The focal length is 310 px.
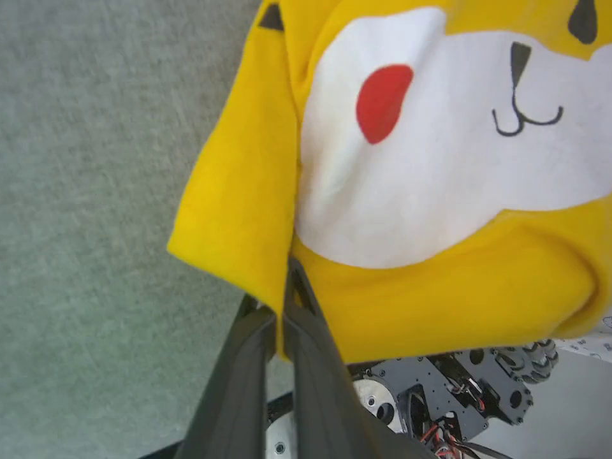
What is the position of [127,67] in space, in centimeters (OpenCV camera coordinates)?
(-4.8, -4.4, 8.0)

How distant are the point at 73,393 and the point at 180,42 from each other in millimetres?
109

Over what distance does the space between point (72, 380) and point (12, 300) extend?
3.0cm

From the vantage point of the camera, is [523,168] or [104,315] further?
[523,168]

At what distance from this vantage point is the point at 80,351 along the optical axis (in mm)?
88

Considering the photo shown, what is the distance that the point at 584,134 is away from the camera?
139mm

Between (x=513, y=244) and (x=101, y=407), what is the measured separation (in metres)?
0.167

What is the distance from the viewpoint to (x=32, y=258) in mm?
78

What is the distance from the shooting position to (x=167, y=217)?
3.58 inches

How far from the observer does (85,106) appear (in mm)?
78

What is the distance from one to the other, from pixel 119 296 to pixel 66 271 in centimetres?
1.5

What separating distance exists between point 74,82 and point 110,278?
0.177 feet

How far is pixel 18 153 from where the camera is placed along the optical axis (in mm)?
73

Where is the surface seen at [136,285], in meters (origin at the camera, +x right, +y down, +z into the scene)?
(-0.050, 0.017, 0.090)

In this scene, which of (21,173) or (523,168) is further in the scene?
(523,168)

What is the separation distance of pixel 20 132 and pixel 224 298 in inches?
2.91

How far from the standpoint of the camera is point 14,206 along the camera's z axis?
0.246 feet

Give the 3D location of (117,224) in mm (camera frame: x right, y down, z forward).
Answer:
(-53, -1, 85)

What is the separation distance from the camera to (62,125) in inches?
3.01

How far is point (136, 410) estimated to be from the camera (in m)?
0.104
